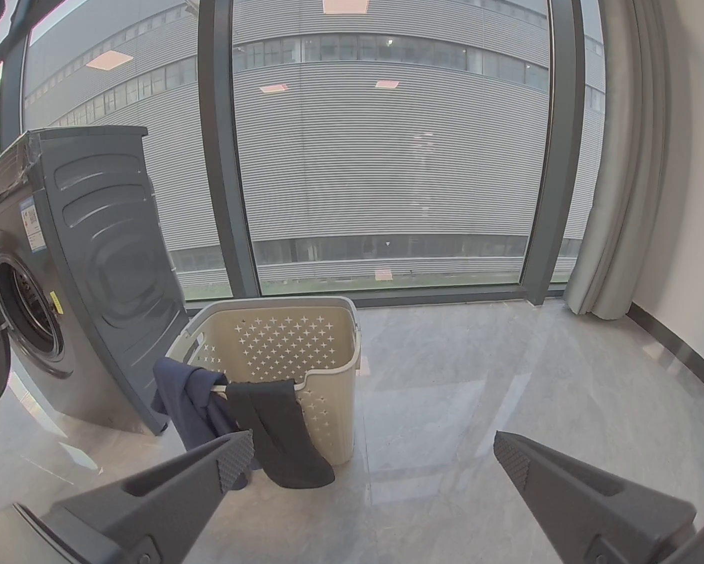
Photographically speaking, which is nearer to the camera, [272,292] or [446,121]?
[446,121]

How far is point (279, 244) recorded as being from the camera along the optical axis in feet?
3.92

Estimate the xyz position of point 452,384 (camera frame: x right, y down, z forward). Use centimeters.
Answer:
(33.2, 33.9, 78.4)

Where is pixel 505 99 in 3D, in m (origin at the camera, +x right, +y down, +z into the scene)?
(0.676, -0.842, 0.927)

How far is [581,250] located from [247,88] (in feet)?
5.56

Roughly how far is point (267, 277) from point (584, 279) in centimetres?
159.0

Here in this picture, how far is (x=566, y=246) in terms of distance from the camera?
1.12 meters

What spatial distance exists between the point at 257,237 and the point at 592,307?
1.73 metres

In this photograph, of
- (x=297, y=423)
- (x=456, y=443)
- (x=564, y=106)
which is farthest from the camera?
(x=564, y=106)

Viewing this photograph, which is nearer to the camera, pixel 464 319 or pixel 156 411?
pixel 156 411

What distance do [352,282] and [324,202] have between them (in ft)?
1.36

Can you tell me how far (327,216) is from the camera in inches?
45.40

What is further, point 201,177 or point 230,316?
point 201,177

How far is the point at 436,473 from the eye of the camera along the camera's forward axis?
0.52m

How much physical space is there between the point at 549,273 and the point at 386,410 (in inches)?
43.46

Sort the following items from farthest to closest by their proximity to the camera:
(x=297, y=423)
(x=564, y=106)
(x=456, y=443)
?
1. (x=564, y=106)
2. (x=456, y=443)
3. (x=297, y=423)

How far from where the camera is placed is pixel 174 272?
30.83 inches

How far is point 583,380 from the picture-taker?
0.71 meters

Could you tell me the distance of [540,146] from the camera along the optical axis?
1018 millimetres

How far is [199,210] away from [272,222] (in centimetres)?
35.1

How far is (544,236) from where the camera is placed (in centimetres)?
111.0

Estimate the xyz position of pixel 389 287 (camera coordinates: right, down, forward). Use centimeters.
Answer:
(19.2, 2.5, 132.7)

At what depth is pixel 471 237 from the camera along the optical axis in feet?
4.04
